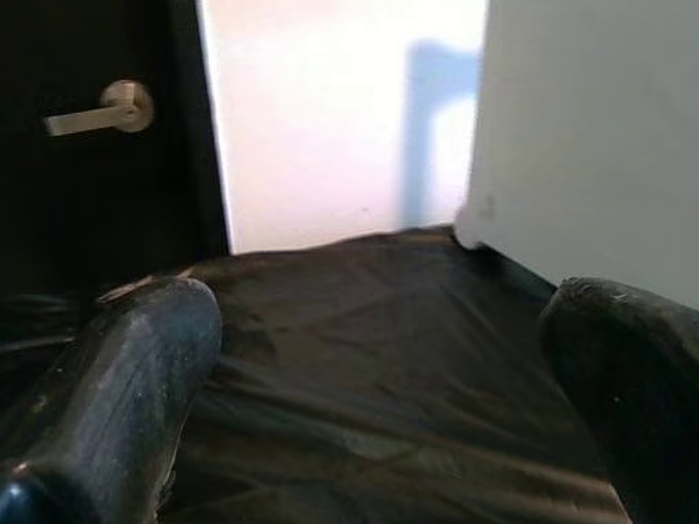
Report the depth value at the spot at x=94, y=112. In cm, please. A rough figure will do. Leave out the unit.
68
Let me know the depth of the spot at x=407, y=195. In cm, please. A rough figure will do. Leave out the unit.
78
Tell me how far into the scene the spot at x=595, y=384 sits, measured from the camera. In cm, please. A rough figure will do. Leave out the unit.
9
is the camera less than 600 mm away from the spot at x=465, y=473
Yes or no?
yes
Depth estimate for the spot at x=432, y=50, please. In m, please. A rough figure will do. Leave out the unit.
0.72
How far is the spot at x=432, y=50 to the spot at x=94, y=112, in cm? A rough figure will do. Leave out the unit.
43
